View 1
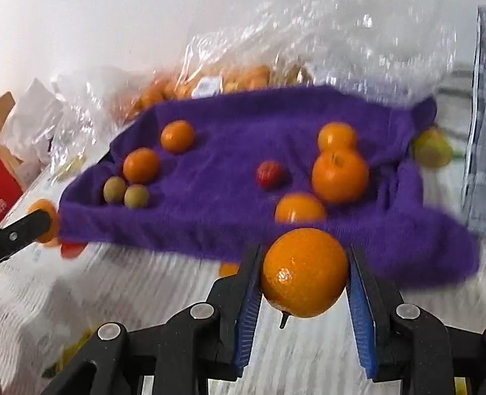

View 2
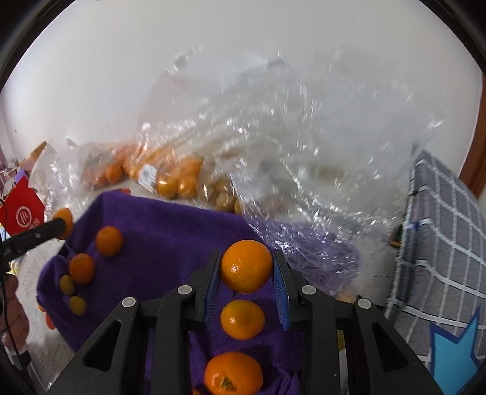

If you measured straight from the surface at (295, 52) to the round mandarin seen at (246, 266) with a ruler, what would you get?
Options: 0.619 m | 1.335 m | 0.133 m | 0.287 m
0.287 m

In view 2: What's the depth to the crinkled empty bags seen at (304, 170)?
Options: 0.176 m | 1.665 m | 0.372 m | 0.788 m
0.176 m

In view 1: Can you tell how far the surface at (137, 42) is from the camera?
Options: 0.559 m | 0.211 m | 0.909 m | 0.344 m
0.559 m

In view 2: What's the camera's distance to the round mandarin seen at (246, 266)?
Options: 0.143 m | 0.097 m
0.097 m

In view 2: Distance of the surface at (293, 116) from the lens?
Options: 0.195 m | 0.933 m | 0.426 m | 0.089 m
0.195 m

